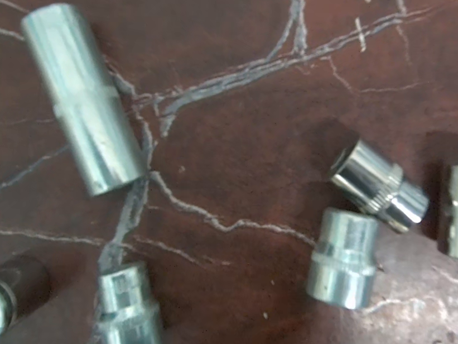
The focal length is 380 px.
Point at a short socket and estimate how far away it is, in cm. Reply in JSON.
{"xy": [342, 256], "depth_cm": 10.1}
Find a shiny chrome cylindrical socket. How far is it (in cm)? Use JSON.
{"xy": [89, 112], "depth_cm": 9.9}
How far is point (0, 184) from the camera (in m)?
0.11
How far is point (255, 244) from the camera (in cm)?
11.6
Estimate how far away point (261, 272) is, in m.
0.12
